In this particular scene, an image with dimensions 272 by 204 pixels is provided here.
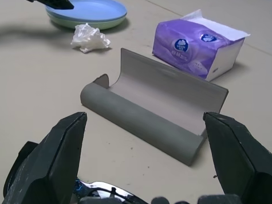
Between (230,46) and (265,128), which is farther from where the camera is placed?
(230,46)

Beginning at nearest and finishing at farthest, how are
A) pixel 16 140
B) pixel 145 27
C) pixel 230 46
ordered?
pixel 16 140
pixel 230 46
pixel 145 27

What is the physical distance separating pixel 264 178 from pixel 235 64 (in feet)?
1.322

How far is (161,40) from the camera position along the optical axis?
1.298 ft

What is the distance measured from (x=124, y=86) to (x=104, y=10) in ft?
1.125

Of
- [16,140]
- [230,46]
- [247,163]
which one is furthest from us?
[230,46]

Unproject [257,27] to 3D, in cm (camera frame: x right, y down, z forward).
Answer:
(34.5, -21.3, 66.1)

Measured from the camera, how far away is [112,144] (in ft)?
0.799

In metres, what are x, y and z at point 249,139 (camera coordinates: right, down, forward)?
(0.046, 0.015, 0.094)

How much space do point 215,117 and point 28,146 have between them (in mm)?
168

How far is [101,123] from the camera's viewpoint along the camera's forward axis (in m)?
0.267

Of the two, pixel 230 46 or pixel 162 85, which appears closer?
pixel 162 85

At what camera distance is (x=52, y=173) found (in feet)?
0.253

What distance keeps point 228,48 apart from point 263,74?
10.9 cm

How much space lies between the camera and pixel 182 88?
29.1 cm

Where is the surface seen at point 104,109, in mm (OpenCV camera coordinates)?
(-38, 9, 271)

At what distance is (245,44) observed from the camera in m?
0.536

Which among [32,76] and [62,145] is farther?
[32,76]

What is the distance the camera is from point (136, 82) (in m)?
0.326

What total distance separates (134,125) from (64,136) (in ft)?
0.532

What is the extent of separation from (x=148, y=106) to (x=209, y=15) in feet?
1.750

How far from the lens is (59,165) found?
0.273 ft

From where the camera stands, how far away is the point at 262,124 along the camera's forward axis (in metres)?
0.305
